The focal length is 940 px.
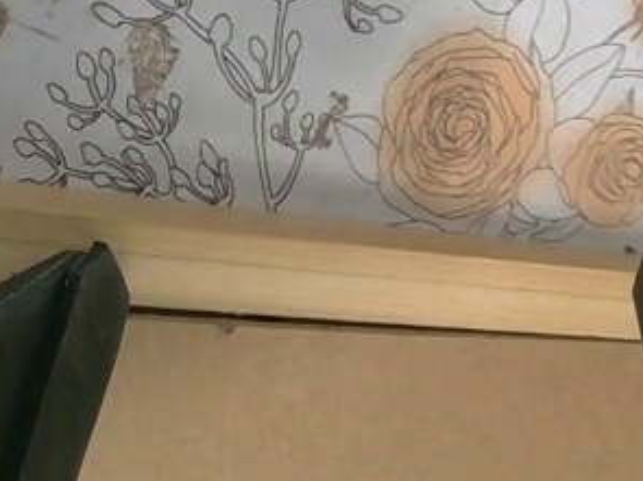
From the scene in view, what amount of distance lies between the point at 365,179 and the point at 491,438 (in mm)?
76

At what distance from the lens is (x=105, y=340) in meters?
0.153

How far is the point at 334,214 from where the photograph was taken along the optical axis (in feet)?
0.602

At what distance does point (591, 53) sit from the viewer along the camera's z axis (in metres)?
0.191

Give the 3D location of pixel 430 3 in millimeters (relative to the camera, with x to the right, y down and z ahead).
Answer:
(21, -45, 175)

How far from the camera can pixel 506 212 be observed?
0.197 m

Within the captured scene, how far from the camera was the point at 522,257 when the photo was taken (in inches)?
7.72

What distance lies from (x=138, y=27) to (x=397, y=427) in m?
0.105

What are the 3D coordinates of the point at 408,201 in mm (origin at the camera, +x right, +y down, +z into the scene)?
(18, -8, 188)

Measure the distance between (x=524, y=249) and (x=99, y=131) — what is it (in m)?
0.091

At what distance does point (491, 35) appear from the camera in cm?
18.2

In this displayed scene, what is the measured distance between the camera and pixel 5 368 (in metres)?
0.114

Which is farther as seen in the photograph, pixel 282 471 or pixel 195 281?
pixel 282 471

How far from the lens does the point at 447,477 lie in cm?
21.9

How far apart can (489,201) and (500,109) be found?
0.020 meters

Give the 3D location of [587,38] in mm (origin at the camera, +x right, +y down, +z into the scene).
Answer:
(56, -42, 189)

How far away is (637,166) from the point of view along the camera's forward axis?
0.671 feet

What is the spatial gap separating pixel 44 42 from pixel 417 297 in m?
0.090
